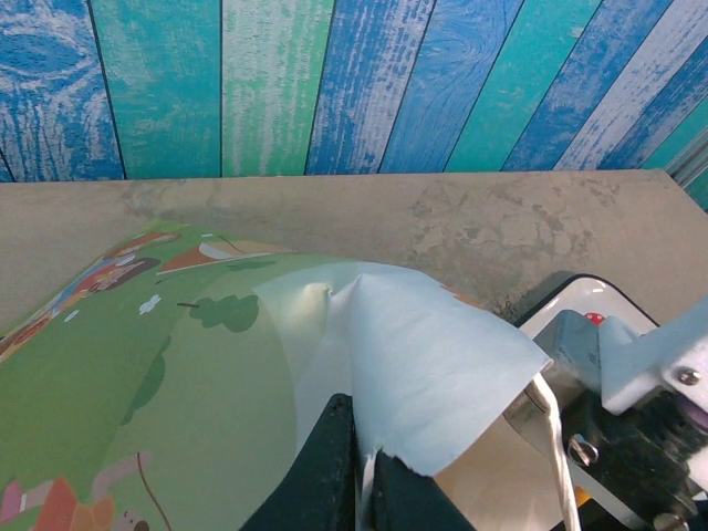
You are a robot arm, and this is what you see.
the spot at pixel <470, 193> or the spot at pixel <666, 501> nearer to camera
The spot at pixel <666, 501>.
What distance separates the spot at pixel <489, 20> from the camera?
0.426 m.
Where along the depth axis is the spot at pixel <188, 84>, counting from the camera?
0.388 m.
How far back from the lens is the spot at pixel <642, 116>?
0.608 m.
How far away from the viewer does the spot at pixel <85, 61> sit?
0.348 m.
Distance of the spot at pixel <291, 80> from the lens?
0.414 m.
